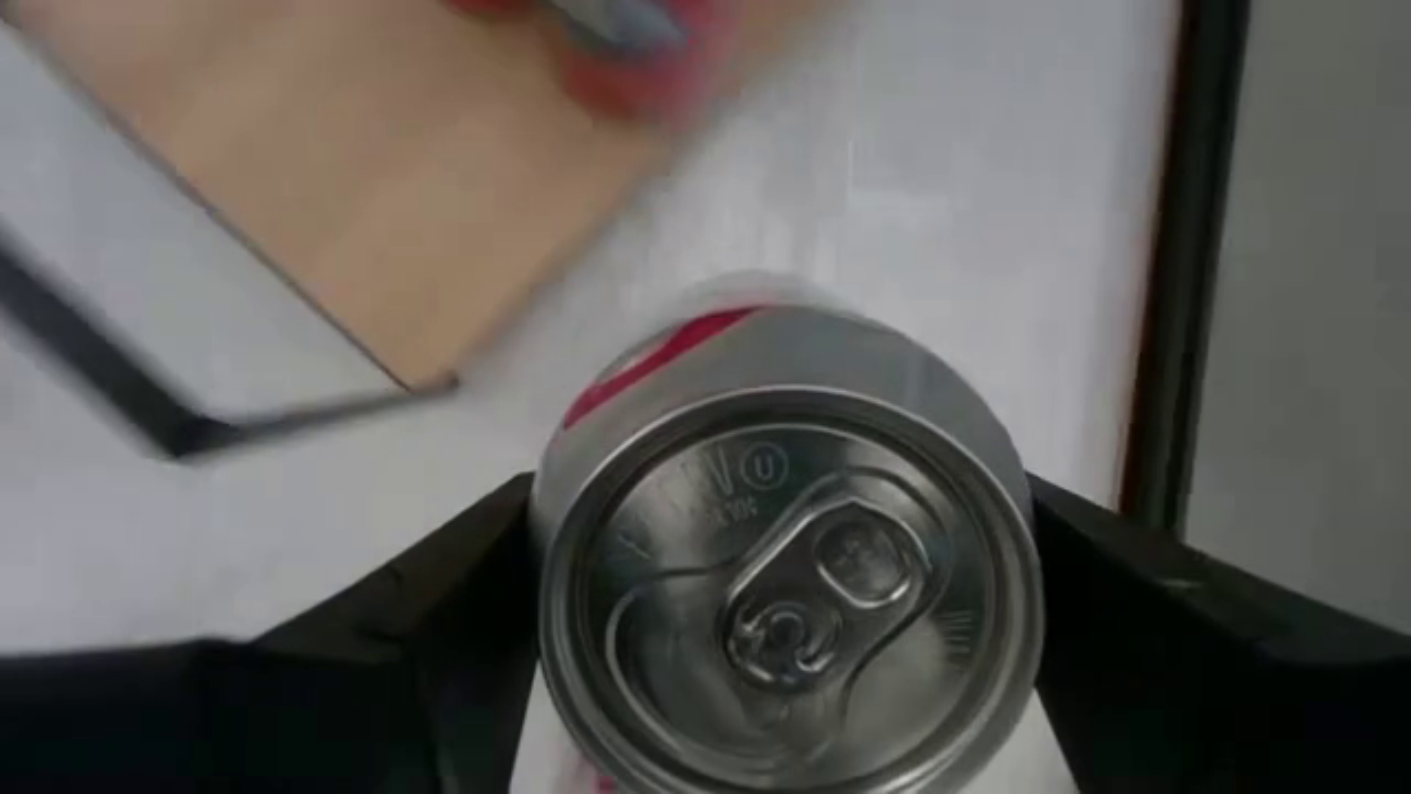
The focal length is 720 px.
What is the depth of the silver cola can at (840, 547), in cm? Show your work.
True size ≈ 5.6 cm
Edges: (541, 550), (1033, 546)
Size in the image = √((1033 − 541)² + (550 − 546)²) = 492 px
Distance = focal length × true size ÷ size in the image = 720 × 5.6 ÷ 492 = 8.2 cm
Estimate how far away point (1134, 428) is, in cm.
34.2
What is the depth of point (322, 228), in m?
0.26
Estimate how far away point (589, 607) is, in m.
0.08
